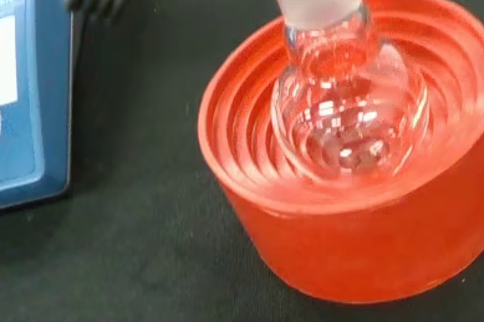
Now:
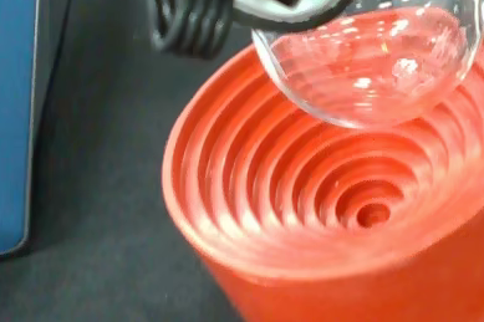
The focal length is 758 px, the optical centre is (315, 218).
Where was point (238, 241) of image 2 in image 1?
[260, 183]
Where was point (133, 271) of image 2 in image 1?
[162, 214]
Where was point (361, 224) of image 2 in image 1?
[359, 173]
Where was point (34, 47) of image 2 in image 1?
[71, 18]
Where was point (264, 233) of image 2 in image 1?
[280, 178]
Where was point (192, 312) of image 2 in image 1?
[213, 248]
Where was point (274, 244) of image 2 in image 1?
[289, 187]
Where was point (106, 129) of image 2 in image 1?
[133, 93]
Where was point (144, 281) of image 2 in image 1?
[172, 222]
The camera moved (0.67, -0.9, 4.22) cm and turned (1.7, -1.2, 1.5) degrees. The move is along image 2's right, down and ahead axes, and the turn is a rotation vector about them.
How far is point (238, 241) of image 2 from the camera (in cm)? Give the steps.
Match in image 1: (260, 183)
Lens distortion: small
With the camera's turn undone = (260, 183) rotated by (-1.7, 1.2, -1.5) degrees = (275, 207)
Disparity in x = 275 - 238 = 37 px
Pixels from centre = 275 - 315 = -40 px
Depth = (focal length * move right - pixels from centre * move ahead) / disparity = (758 * 0.67 - (-40) * 4.22) / 37 = (507.86 - (-168.8)) / 37 = 676.66 / 37 = 18.3 cm
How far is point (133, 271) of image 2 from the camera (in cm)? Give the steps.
Match in image 1: (162, 214)
Lens distortion: small
With the camera's turn undone = (162, 214) rotated by (-1.7, 1.2, -1.5) degrees = (179, 240)
Disparity in x = 179 - 133 = 46 px
Pixels from centre = 179 - 315 = -136 px
Depth = (focal length * move right - pixels from centre * move ahead) / disparity = (758 * 0.67 - (-136) * 4.22) / 46 = (507.86 - (-573.92)) / 46 = 1081.78 / 46 = 23.5 cm
